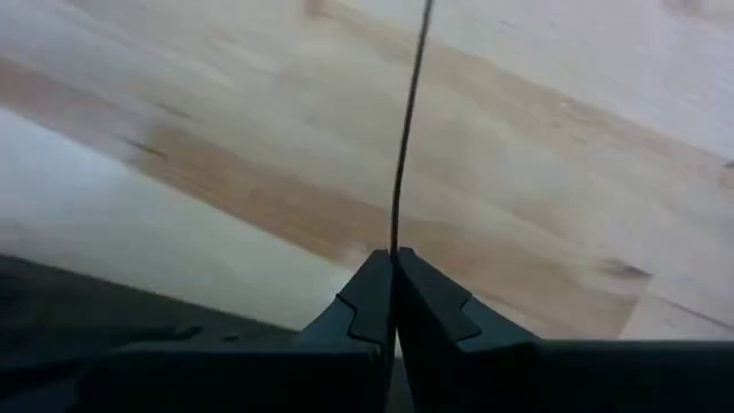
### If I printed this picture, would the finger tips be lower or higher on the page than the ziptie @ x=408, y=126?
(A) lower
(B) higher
(A) lower

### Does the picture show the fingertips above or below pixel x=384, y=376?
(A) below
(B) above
(B) above

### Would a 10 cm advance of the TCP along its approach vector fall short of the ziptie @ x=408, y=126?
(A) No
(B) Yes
(A) No

